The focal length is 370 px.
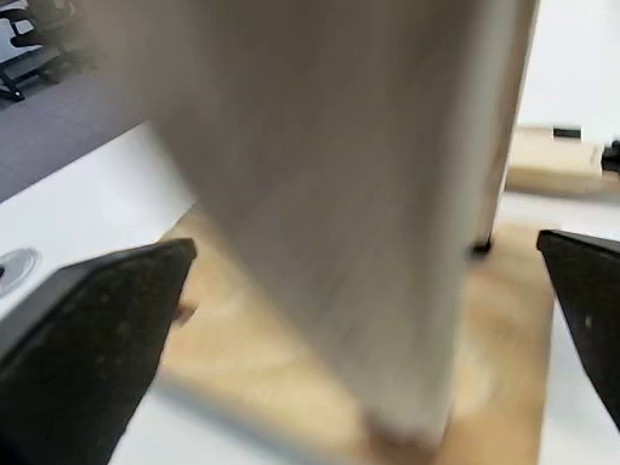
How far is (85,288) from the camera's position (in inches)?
2.55

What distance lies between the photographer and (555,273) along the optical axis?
8.7 centimetres

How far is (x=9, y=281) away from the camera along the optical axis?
1.055ft

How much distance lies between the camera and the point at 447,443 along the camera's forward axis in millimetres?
161

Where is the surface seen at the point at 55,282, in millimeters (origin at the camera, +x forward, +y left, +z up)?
(66, 43, -8)

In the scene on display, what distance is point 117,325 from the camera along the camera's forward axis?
7.1cm

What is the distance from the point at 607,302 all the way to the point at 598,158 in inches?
9.17

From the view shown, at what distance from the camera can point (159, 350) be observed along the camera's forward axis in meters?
0.085

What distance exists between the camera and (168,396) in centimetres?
21.2

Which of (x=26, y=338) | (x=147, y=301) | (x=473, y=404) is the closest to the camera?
(x=26, y=338)

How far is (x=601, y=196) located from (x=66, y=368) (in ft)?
1.046

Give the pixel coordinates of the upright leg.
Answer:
(328, 164)

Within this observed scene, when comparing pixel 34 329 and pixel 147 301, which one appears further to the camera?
pixel 147 301

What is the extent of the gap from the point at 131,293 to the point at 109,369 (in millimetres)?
14

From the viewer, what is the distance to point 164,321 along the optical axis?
87mm

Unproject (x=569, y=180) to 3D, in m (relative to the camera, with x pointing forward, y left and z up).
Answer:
(0.246, -0.183, 0.037)

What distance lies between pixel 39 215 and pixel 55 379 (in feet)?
1.318
